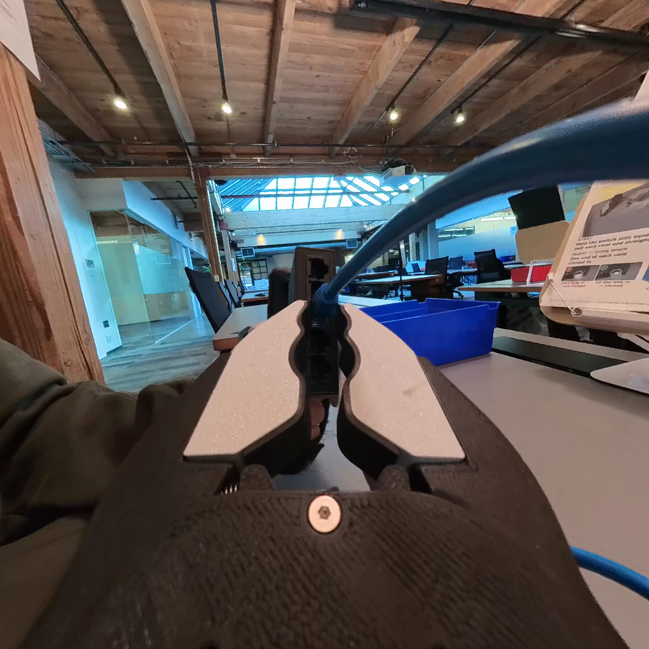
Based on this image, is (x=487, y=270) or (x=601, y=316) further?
(x=487, y=270)

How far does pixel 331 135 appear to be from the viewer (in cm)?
491.1

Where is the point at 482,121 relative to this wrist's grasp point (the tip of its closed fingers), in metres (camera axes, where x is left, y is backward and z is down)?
(-2.735, -4.578, -3.519)

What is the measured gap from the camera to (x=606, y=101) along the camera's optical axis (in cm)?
454.2

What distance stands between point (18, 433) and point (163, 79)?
4166 mm

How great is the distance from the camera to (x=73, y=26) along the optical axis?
253.1cm

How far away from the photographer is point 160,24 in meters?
2.65

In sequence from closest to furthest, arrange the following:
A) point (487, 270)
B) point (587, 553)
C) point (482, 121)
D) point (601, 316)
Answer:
point (587, 553) → point (601, 316) → point (487, 270) → point (482, 121)

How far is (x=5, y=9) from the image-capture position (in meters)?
0.62

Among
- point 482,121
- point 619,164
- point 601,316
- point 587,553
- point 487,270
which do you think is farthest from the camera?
point 482,121

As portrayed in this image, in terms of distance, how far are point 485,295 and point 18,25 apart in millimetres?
2547

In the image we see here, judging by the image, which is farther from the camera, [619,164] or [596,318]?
[596,318]

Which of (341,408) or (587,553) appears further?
(587,553)

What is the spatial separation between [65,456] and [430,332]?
1.642 feet

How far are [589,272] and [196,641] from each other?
0.53 meters

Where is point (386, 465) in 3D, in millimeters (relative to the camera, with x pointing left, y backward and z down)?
(-15, -67, 35)

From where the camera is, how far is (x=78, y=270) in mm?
4036

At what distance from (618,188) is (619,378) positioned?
0.27 meters

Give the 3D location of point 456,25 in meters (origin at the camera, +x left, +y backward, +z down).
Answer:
(-1.453, -3.005, -3.296)

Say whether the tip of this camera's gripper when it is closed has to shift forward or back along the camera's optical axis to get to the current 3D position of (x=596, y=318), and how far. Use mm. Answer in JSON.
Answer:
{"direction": "forward", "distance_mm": 194}

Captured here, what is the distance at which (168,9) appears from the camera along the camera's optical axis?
252.3cm

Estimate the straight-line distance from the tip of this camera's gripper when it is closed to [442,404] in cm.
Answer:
8.2

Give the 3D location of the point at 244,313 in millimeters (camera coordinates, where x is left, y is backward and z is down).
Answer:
(417, -1421, -59)

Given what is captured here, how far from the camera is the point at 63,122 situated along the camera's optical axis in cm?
364.1

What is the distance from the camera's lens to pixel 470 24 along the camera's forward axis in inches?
98.31

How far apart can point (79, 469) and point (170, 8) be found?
398.6 centimetres

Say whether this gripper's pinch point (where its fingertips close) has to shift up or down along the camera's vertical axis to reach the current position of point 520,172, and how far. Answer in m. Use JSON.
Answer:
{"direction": "up", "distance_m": 0.016}
